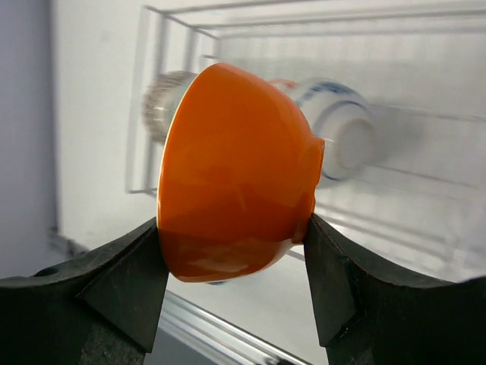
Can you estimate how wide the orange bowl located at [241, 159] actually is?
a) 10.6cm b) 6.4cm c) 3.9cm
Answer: b
